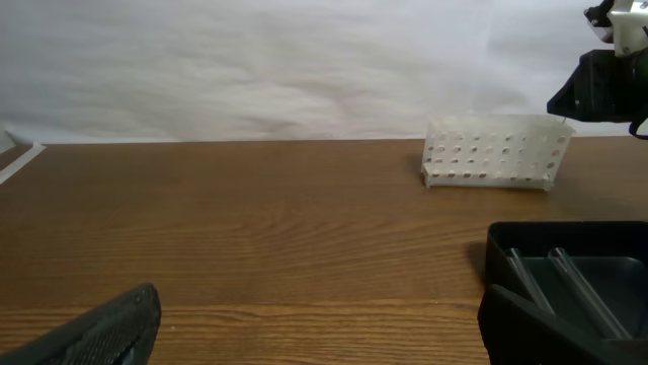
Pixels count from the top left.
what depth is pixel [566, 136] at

435 mm

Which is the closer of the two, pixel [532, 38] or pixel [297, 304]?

Pixel [297, 304]

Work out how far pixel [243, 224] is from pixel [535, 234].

325 mm

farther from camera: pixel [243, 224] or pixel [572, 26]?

Pixel [572, 26]

